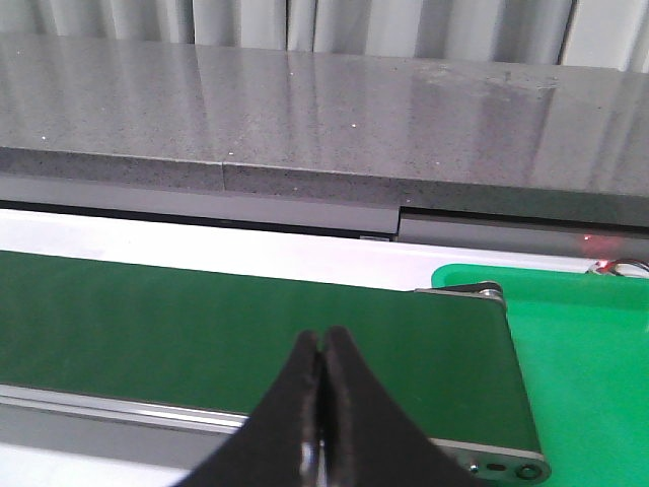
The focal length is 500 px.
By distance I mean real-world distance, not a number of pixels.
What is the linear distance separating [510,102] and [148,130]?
0.590 meters

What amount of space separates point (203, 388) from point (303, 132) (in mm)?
439

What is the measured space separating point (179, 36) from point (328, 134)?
64.0 cm

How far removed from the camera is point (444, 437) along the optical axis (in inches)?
12.68

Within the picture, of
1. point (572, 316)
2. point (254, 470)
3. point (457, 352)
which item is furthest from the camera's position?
point (572, 316)

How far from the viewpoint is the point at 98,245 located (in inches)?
24.54

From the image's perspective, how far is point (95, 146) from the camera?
63.9 cm

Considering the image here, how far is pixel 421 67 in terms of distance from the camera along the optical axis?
3.447 feet

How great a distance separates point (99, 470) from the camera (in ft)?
1.220

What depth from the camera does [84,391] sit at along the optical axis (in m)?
0.346

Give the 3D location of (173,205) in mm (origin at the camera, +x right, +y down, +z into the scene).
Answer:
(-192, -34, 652)

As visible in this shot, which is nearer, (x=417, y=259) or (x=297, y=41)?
(x=417, y=259)

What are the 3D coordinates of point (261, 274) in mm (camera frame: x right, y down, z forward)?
(-70, 49, 578)

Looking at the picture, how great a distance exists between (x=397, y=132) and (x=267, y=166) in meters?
0.218

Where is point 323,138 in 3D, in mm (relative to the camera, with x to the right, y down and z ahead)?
(4, -129, 691)

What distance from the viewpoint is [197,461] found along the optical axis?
36.9 cm

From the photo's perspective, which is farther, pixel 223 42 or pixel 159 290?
pixel 223 42

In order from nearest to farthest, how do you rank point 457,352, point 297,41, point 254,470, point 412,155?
point 254,470 → point 457,352 → point 412,155 → point 297,41

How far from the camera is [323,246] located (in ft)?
2.069

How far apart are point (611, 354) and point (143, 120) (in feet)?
2.133

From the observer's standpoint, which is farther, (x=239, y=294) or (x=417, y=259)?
(x=417, y=259)

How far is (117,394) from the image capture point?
0.346 m

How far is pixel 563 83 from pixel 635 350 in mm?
649
